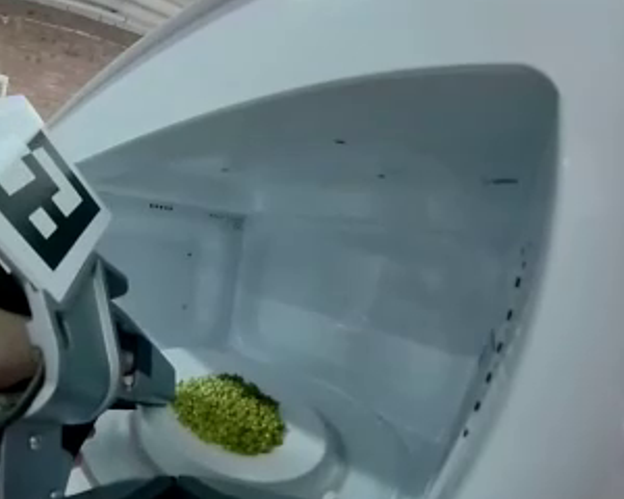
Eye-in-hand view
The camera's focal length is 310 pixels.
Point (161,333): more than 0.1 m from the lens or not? yes
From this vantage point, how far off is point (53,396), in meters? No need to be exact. 0.06 m
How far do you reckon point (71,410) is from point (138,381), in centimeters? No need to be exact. 6 cm
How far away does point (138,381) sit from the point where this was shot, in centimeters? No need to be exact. 13 cm
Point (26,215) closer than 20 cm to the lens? yes
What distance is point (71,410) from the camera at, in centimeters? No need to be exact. 7 cm
